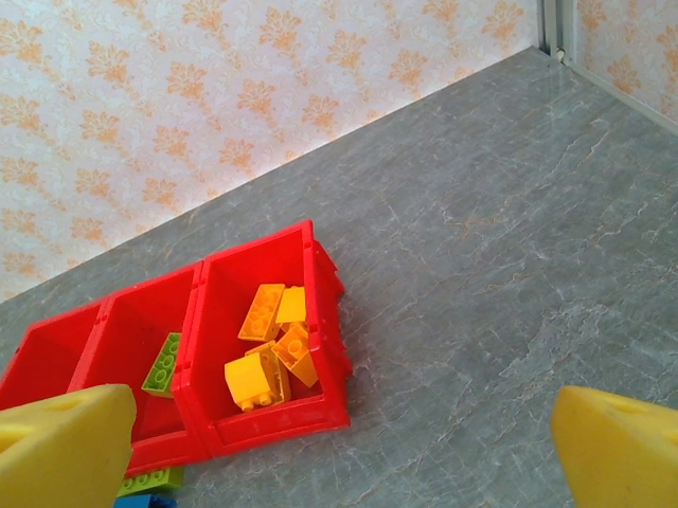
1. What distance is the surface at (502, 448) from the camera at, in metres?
0.283
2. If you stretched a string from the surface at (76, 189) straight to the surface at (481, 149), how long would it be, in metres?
0.590
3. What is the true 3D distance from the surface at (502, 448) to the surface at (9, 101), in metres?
0.684
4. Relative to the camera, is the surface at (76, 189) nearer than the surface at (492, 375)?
no
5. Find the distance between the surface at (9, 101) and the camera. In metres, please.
0.533
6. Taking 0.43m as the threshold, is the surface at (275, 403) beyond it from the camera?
no
